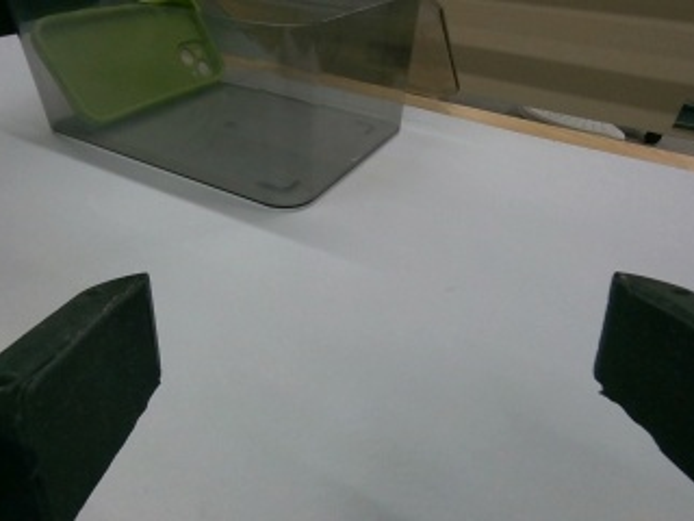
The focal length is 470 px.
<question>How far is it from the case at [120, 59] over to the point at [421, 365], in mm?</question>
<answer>approx. 233 millimetres</answer>
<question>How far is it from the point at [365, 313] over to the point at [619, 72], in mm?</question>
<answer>approx. 1304 millimetres</answer>
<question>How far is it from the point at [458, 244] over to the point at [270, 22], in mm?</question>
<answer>approx. 265 millimetres</answer>
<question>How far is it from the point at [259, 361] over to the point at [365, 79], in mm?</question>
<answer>approx. 184 millimetres</answer>
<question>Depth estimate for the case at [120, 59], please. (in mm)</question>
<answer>approx. 261 millimetres</answer>
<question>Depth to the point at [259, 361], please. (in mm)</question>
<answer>approx. 182 millimetres</answer>
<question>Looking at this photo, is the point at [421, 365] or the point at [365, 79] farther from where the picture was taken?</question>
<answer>the point at [365, 79]</answer>
